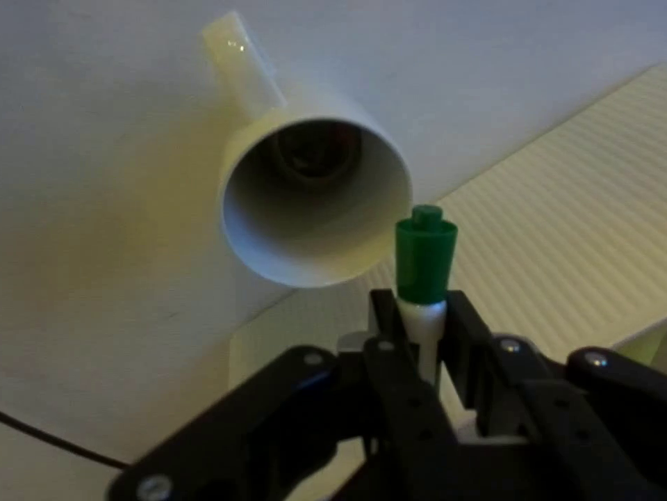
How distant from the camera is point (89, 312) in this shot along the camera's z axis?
350 mm

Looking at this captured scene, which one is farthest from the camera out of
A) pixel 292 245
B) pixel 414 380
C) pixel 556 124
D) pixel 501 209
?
pixel 556 124

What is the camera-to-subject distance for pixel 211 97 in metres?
0.280

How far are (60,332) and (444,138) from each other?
0.961 feet

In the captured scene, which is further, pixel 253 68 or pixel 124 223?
pixel 124 223

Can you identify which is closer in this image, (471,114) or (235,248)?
(235,248)

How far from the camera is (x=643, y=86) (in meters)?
0.303

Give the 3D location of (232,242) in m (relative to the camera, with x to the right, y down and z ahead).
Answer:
(-0.041, -0.003, 0.206)

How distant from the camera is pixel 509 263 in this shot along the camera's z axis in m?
0.250

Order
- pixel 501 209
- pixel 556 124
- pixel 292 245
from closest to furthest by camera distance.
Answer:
pixel 292 245 → pixel 501 209 → pixel 556 124

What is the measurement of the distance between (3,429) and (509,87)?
1.476 feet

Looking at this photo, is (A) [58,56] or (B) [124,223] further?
(B) [124,223]

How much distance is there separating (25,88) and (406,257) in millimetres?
226

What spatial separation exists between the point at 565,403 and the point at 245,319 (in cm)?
30.1

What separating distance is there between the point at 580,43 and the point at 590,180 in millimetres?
94

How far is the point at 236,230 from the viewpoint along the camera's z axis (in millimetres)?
217

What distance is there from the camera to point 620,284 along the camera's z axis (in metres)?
0.204

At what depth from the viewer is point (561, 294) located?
8.58 inches

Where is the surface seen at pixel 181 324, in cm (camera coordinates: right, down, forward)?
(-11.1, 5.4, 37.1)

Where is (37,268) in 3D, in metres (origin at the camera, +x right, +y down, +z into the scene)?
(-0.189, 0.011, 0.323)

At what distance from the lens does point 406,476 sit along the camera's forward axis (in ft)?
0.247

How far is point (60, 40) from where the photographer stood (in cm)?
25.1

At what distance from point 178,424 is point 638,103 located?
41.1 cm
